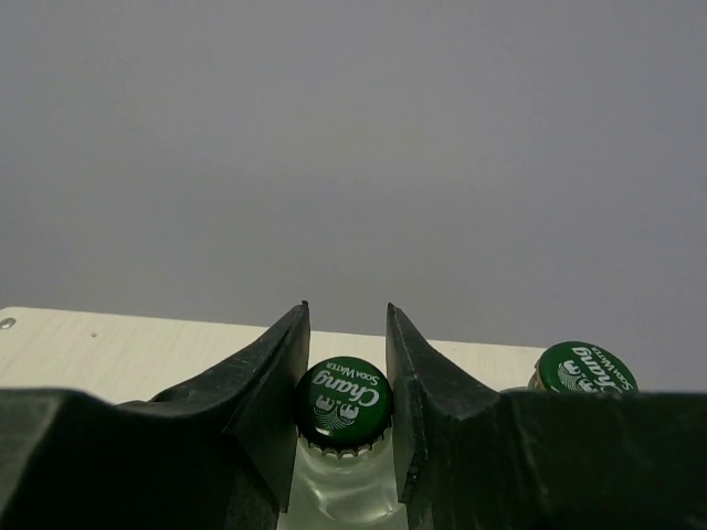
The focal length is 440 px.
Tell me how far into the scene the soda bottle located at x=341, y=403 sits, measured from the camera. [m] Just the number.
0.114
Kindly provide the distance between the soda bottle located at x=341, y=403 and pixel x=584, y=173. [m] Just the number.
0.358
Pixel x=345, y=298 is less than 0.9 m from camera, true? Yes or no?
yes
